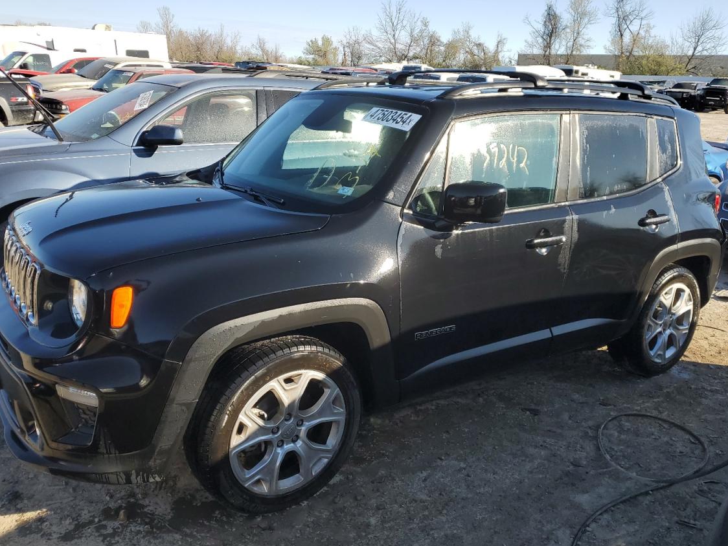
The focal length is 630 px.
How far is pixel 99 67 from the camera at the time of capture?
17.1 meters

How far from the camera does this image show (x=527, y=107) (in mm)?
3390

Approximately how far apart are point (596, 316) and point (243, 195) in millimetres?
2204

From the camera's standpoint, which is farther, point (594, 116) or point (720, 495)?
point (594, 116)

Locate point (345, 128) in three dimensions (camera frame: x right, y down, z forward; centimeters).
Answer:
(-10, -78, 342)

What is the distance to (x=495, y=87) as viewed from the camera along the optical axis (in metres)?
3.44

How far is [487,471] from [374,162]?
1685mm

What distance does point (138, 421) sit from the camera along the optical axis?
2.40m

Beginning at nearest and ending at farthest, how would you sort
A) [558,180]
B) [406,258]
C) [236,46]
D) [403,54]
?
[406,258]
[558,180]
[403,54]
[236,46]

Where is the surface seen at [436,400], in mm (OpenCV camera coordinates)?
(457, 799, 3946)

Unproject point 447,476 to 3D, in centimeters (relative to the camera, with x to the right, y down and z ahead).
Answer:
(43, 103, 320)

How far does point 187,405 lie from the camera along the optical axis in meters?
2.48

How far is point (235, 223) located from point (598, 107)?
229 centimetres

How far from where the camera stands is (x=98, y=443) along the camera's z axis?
239 cm

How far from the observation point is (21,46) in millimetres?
28411

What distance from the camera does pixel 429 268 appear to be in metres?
2.99

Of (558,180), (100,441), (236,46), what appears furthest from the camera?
(236,46)

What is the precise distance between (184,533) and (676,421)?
2.90m

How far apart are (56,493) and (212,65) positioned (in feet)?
35.2

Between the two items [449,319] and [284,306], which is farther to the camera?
[449,319]

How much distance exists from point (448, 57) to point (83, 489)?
4545cm

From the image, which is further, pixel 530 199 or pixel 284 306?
pixel 530 199

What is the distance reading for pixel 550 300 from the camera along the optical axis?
352cm
